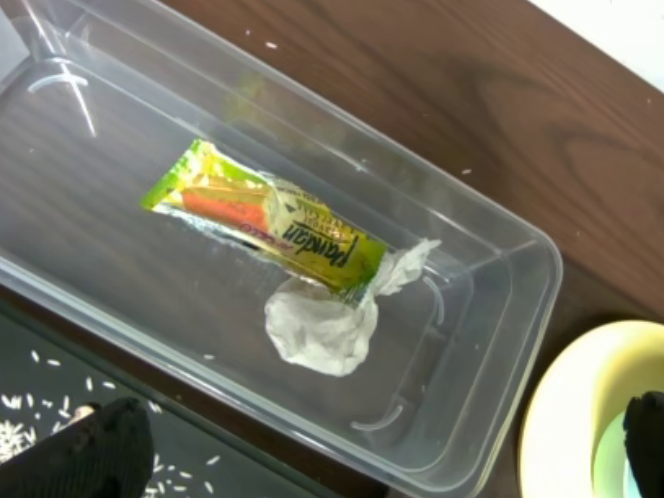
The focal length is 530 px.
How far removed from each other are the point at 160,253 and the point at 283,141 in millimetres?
97

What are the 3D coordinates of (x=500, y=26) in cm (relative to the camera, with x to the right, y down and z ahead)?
(13.5, -17.8, 40.8)

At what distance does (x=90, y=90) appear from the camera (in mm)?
335

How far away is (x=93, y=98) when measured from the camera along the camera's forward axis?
335 millimetres

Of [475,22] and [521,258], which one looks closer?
[521,258]

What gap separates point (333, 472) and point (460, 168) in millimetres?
214

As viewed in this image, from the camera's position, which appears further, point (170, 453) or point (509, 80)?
point (509, 80)

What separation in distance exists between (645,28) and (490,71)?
127 mm

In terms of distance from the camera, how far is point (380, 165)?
10.42 inches

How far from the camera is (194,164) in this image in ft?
1.052

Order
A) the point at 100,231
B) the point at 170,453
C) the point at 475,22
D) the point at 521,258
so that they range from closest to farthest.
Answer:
the point at 521,258 < the point at 170,453 < the point at 100,231 < the point at 475,22

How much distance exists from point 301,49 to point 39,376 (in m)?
0.256

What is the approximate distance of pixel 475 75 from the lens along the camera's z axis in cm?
39.2

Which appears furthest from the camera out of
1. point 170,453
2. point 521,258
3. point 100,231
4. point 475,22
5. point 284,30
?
point 475,22

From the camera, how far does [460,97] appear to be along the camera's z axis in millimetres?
385

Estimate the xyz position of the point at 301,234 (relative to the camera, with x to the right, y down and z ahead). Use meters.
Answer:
(-0.016, -0.008, 0.295)

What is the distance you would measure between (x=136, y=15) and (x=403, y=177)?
0.149m

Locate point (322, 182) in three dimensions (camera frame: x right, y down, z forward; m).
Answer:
(-0.005, -0.042, 0.331)

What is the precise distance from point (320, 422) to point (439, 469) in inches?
3.71

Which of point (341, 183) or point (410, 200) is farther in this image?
point (341, 183)

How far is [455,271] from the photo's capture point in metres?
0.321

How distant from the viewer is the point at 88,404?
0.960 feet

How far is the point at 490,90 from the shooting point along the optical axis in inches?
15.40
